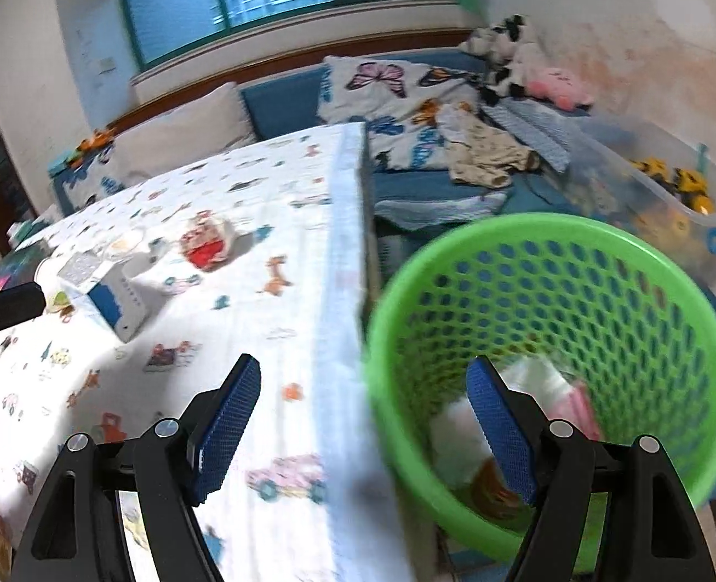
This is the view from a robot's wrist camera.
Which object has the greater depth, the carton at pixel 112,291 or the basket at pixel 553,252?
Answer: the basket
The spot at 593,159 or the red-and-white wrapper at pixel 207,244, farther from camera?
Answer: the spot at 593,159
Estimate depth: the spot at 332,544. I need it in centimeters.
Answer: 13.0 cm
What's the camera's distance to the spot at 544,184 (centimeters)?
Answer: 85.4 cm
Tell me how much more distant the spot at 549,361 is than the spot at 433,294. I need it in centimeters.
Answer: 7.4 cm
